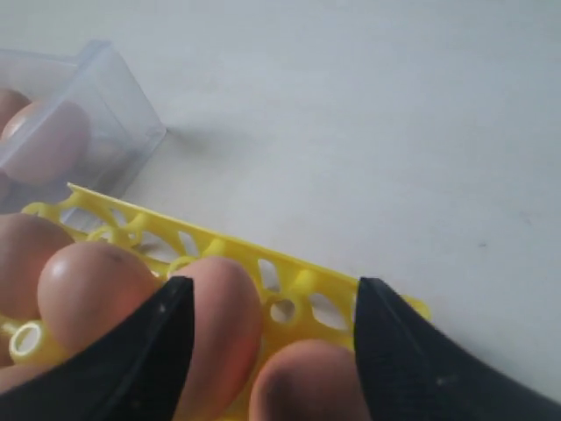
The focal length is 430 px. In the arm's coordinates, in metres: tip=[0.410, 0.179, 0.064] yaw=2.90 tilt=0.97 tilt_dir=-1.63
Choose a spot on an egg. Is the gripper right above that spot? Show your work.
Egg: pixel (307, 381)
Spot straight below the gripper: (296, 336)
Gap right in the image ~ 0.005 m
Gap up in the image ~ -0.015 m
Image right, in the arm's axes = (cos(yaw), sin(yaw)) = (cos(2.90), sin(2.90)) = (-0.971, 0.239)
Image up, in the arm's axes = (-sin(yaw), cos(yaw)) = (-0.239, -0.971)
Move = gap right * image right + gap up * image up = 0.005 * (-0.971, 0.239) + (-0.015) * (-0.239, -0.971) = (-0.001, 0.016) m
Goal = tip + move = (0.410, 0.179) + (-0.001, 0.016) = (0.409, 0.195) m
Distance to move = sqrt((-0.001)**2 + 0.016**2) = 0.016 m
Lined up (within 0.02 m)? 0.016 < 0.02, so yes
